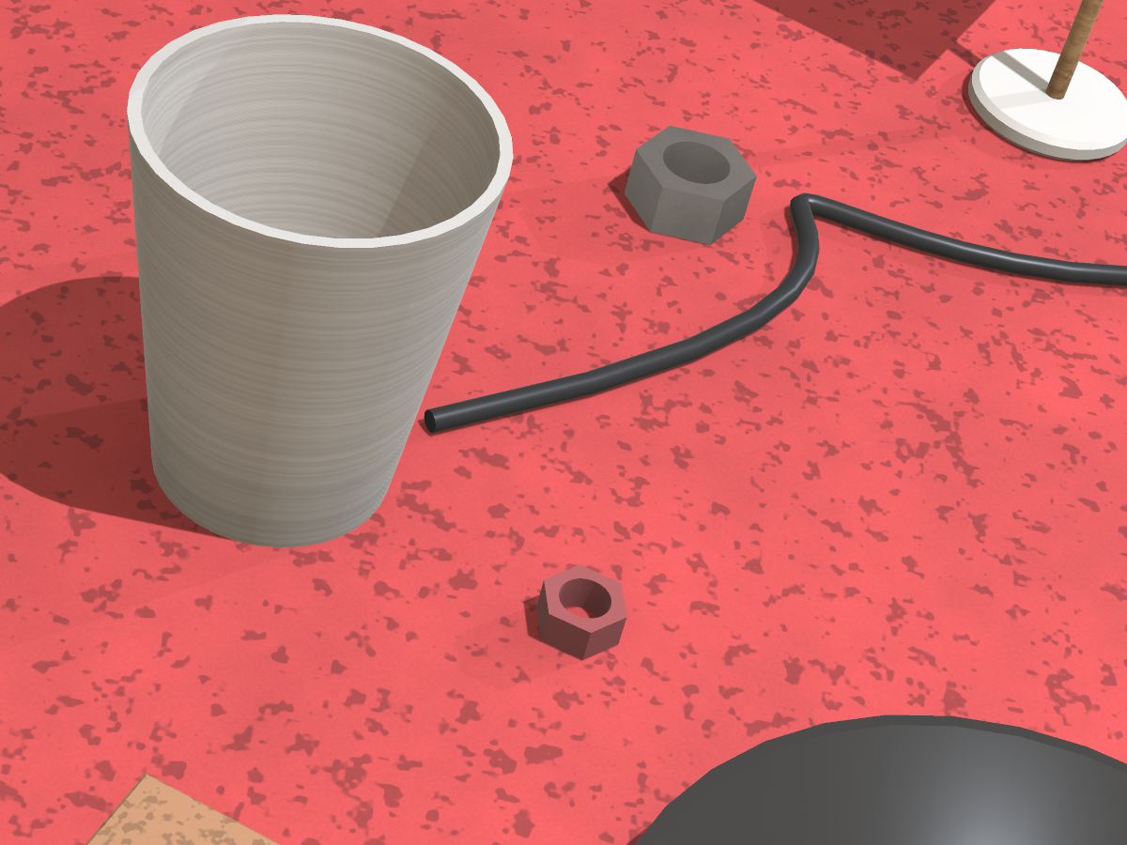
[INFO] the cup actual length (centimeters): 13
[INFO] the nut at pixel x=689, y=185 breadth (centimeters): 4
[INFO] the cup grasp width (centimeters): 8
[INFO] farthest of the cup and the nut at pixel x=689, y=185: nut
